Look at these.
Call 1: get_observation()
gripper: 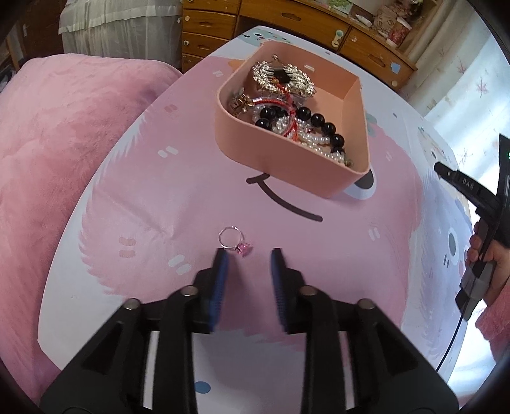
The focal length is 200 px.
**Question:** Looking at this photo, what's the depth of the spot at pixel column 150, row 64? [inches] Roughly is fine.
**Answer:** 15

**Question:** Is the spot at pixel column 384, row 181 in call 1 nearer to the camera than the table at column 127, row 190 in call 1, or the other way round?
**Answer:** table at column 127, row 190 in call 1

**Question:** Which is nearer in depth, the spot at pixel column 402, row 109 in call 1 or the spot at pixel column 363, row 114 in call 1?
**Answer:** spot at pixel column 363, row 114 in call 1

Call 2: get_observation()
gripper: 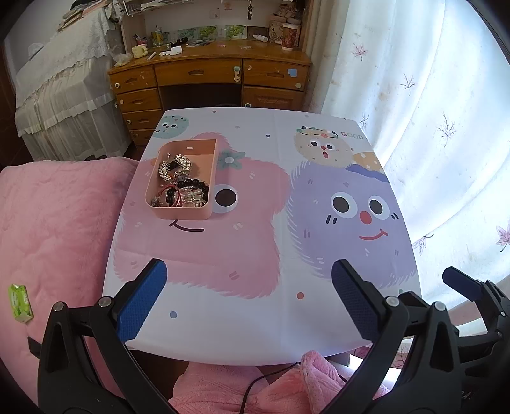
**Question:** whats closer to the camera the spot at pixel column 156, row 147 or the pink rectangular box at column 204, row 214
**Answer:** pink rectangular box at column 204, row 214

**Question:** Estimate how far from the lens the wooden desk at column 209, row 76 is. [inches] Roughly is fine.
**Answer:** 35

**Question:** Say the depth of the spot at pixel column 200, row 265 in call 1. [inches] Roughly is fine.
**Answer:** 5

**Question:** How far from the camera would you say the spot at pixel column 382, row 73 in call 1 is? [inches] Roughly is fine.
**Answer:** 23

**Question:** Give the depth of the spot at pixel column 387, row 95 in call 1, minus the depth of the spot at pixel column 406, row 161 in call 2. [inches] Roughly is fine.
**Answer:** -2

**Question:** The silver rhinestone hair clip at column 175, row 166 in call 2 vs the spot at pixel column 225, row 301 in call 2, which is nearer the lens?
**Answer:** spot at pixel column 225, row 301 in call 2

